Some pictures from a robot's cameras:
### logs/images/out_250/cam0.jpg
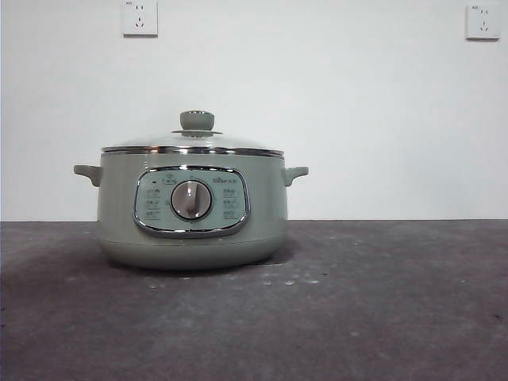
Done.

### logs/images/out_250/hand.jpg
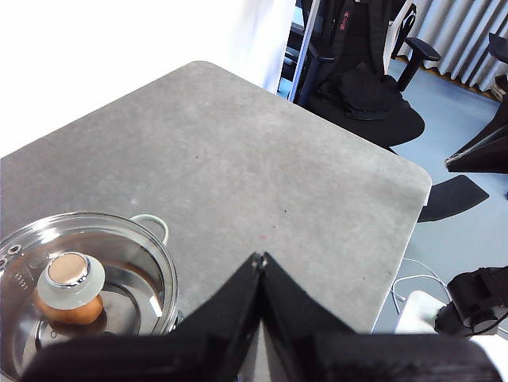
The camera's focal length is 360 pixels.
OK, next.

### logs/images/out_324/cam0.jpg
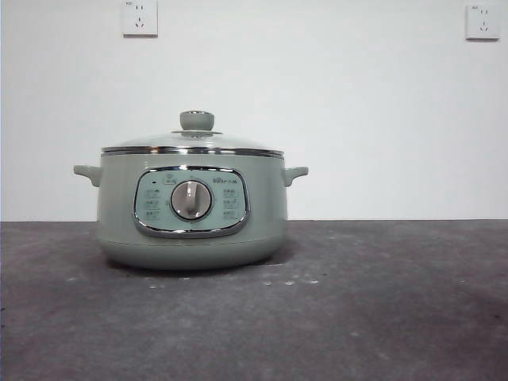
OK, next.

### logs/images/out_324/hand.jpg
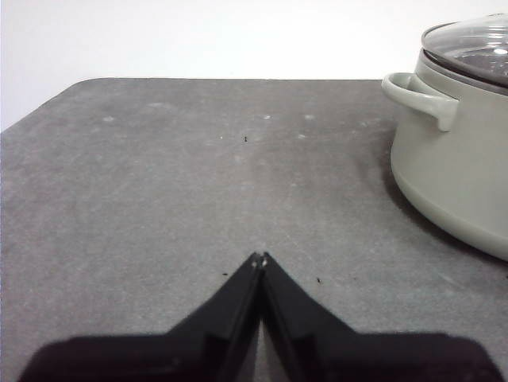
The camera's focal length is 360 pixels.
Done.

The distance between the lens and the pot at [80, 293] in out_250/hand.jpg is 16in.
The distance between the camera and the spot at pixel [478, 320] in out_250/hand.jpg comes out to 21in.
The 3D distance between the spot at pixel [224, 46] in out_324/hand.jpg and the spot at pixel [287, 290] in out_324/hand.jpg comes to 26in.
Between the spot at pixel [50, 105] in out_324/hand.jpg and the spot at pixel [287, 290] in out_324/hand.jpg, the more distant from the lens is the spot at pixel [50, 105] in out_324/hand.jpg.
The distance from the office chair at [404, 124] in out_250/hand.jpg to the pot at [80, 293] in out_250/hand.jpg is 62in.
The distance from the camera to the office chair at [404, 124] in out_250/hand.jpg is 65in.
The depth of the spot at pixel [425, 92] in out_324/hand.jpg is 11in.
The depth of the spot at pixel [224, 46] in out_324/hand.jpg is 27in.
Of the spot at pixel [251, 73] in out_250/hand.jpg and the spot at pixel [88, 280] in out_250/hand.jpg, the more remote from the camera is the spot at pixel [251, 73] in out_250/hand.jpg.
